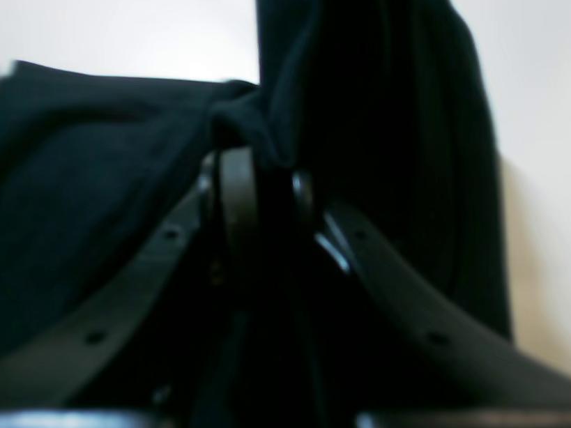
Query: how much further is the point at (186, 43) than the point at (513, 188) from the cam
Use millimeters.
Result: The point at (186, 43) sits 83 mm further back.
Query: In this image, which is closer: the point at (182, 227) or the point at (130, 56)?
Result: The point at (182, 227) is nearer.
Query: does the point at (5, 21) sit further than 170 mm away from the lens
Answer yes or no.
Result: Yes
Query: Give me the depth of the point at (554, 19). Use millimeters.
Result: Its depth is about 225 mm.
